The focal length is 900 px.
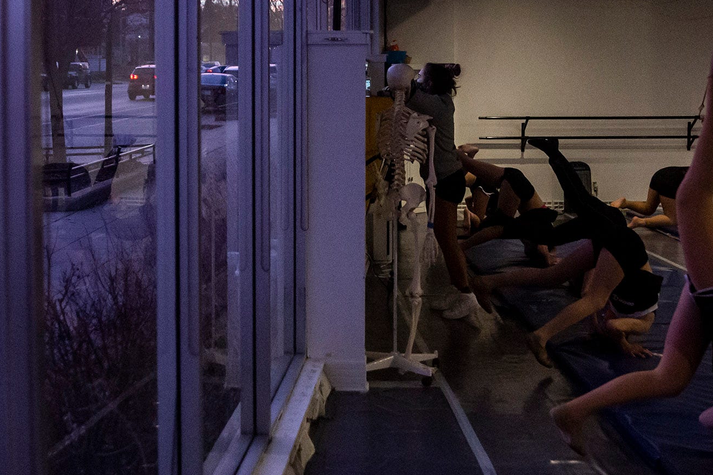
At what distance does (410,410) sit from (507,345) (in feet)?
4.46

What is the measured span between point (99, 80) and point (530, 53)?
10179 millimetres

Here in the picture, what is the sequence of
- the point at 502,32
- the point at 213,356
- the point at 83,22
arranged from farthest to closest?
the point at 502,32, the point at 213,356, the point at 83,22

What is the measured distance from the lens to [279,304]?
176 inches

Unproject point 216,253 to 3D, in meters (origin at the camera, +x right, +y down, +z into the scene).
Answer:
(-0.50, 0.05, 3.19)

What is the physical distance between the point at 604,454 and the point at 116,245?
8.44ft

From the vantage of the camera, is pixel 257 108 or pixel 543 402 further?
pixel 543 402

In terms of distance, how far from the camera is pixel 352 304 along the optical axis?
4.66 meters

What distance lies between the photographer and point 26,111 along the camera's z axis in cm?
122

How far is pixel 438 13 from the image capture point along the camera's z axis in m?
11.1

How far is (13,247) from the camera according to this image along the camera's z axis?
123 cm

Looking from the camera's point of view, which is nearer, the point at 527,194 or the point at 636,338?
the point at 636,338

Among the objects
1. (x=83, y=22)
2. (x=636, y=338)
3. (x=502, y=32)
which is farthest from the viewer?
(x=502, y=32)

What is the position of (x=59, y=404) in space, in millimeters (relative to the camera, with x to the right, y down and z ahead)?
(-552, 305, 1711)

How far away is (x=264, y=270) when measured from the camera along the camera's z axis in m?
3.51

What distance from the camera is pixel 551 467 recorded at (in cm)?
372

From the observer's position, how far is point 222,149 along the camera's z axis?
312 cm

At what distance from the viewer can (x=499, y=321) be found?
20.2 feet

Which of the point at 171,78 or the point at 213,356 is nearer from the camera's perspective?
the point at 171,78

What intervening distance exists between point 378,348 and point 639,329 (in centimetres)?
146

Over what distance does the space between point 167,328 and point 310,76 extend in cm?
250

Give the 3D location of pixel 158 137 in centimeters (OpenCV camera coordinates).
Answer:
(-49, -25, 222)

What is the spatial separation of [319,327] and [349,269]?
0.33 m
